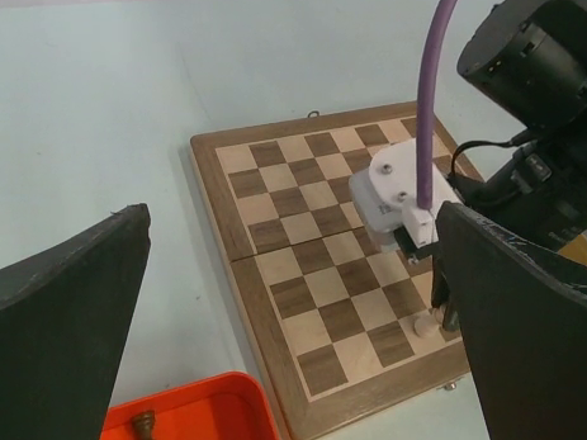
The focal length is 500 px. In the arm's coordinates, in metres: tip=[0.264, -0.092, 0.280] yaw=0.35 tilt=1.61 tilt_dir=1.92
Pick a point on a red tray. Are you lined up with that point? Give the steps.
Red tray: at (222, 410)
Where the gripper would land if it went straight down: (224, 423)
Offset right in the picture ≈ -0.002 m
Offset up in the picture ≈ 0.008 m
Picture right, in the arm's axes = (cos(yaw), sin(yaw)) = (cos(0.35), sin(0.35)) = (0.939, 0.343)
Picture up, in the arm's axes = (-sin(yaw), cos(yaw)) = (-0.343, 0.939)
Move = offset right × picture right + offset up × picture up = -0.002 × (0.939, 0.343) + 0.008 × (-0.343, 0.939) = (-0.005, 0.007) m
Goal = tip + move = (0.264, -0.092) + (-0.005, 0.007) = (0.259, -0.085) m
Distance to move = √((-0.005)² + 0.007²) = 0.009 m
Lined up (within 0.02 m)? 0.009 < 0.02, so yes
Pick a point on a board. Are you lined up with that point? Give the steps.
Board: at (332, 304)
Where the gripper would land if it went straight down: (224, 423)
Offset right in the picture ≈ 0.079 m
Offset up in the picture ≈ 0.086 m
Picture right, in the arm's axes = (cos(yaw), sin(yaw)) = (cos(0.35), sin(0.35)) = (0.939, 0.343)
Picture up, in the arm's axes = (-sin(yaw), cos(yaw)) = (-0.343, 0.939)
Move = offset right × picture right + offset up × picture up = 0.079 × (0.939, 0.343) + 0.086 × (-0.343, 0.939) = (0.045, 0.108) m
Goal = tip + move = (0.264, -0.092) + (0.045, 0.108) = (0.309, 0.016) m
Distance to move = √(0.045² + 0.108²) = 0.117 m
Lined up (within 0.02 m)? 0.117 ≥ 0.02, so no
